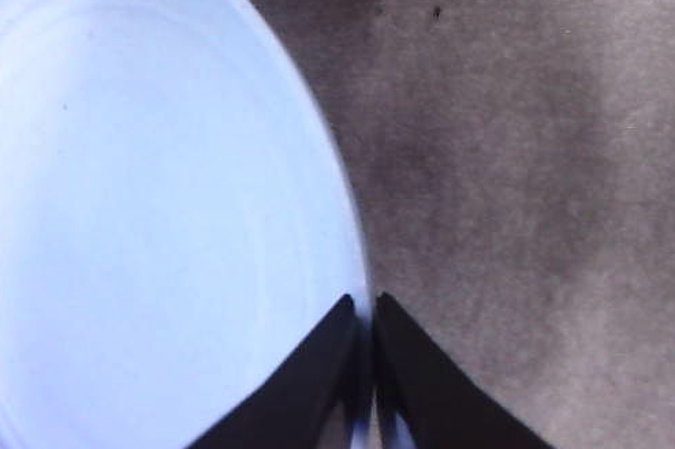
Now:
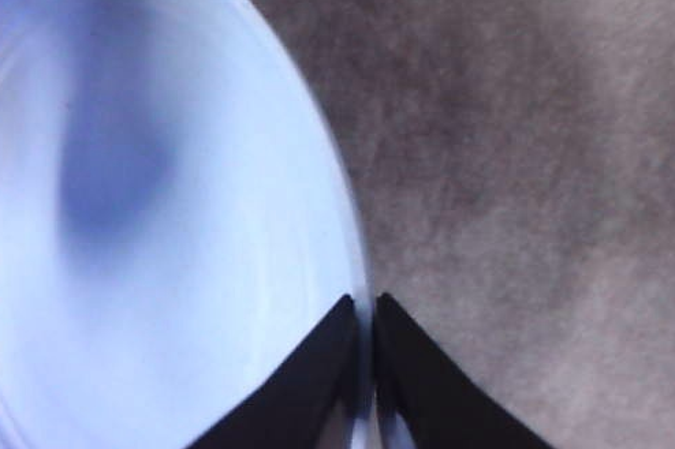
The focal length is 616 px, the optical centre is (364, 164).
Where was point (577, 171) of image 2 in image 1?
[493, 305]
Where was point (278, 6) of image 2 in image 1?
hidden
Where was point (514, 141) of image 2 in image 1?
[439, 276]
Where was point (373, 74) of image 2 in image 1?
hidden
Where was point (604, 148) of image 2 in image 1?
[515, 284]
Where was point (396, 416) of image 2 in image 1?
on the gripper
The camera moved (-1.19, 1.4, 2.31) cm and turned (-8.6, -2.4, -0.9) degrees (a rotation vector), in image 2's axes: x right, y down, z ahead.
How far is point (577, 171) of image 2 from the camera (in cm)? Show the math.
Match in image 1: (493, 305)
Lens distortion: small
Corrected for the turn = (493, 305) rotated by (8.6, 2.4, 0.9) degrees = (515, 213)
Shift in x = 515 − 577 = -62 px
Pixels from centre = 515 − 364 = 151 px
Depth = (focal length × move right − pixels from centre × move ahead) / shift = (616 × (-1.19) − 151 × 2.31) / (-62) = (-733.04 − 348.81) / (-62) = -1081.85 / (-62) = 17.4 cm
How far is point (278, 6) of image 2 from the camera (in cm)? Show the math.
Match in image 1: hidden, so can't triangulate
Estimated depth ≈ 23.0 cm
